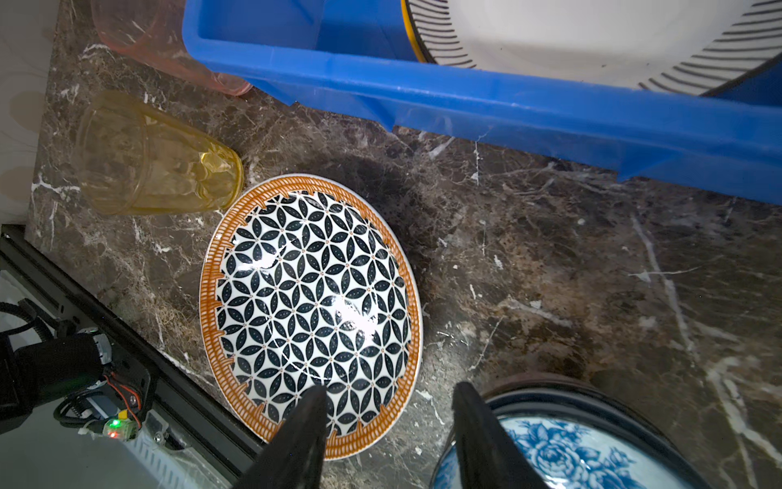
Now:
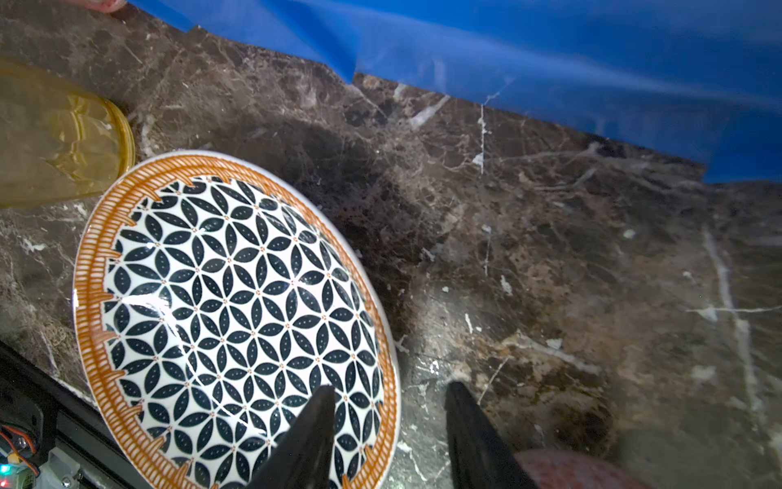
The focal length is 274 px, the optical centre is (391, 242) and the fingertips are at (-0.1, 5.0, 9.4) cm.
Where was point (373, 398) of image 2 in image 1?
[403, 342]
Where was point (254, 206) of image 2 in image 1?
[325, 211]
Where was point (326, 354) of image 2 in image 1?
[369, 318]
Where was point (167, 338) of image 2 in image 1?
[253, 310]
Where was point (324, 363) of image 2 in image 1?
[367, 325]
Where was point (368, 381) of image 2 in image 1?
[400, 332]
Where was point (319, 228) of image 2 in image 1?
[370, 219]
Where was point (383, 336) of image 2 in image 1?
[412, 293]
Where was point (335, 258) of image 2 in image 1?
[379, 242]
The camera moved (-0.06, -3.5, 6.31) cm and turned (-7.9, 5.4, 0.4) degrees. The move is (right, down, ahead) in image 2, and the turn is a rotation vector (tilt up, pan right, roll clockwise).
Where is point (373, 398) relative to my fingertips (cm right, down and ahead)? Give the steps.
In image 1: (403, 342)
Lens distortion: small
Without the rotation = (403, 342) rotated by (7.9, -5.4, -0.4) degrees = (378, 301)
Shift in y = 301 − 398 = -97 px
Pixels from centre = 301 − 242 = 59 px
Depth = (focal length × move down − pixels from centre × move ahead) ÷ shift = (274 × (-3.5) − 59 × 6.31) ÷ (-97) = (-959 − 372.29) ÷ (-97) = -1331.29 ÷ (-97) = 13.7 cm
Right of the camera ≈ -0.9 cm
Down from the camera ≈ 7.3 cm
From the fingertips = (right, down, depth) − fingertips = (-0.9, 7.3, 13.7) − (-0.1, 5.0, 9.4) = (-0.8, 2.3, 4.3) cm
Between the fingers? no
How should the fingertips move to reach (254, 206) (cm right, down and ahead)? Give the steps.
In image 1: (325, 211)
Lens distortion: small
Without the rotation = (325, 211) rotated by (7.9, -5.4, -0.4) degrees = (294, 171)
Shift in x = 294 − 254 = 40 px
Pixels from centre = 294 − 391 = -97 px
Depth = (focal length × move right − pixels from centre × move ahead) ÷ shift = (274 × (-0.06) − (-97) × 6.31) ÷ 40 = (-16.44 − (-612.07)) ÷ 40 = 595.63 ÷ 40 = 14.9 cm
Right of the camera ≈ -7.4 cm
Down from the camera ≈ -1.8 cm
From the fingertips = (right, down, depth) − fingertips = (-7.4, -1.8, 14.9) − (-0.1, 5.0, 9.4) = (-7.3, -6.8, 5.5) cm
Between the fingers? no
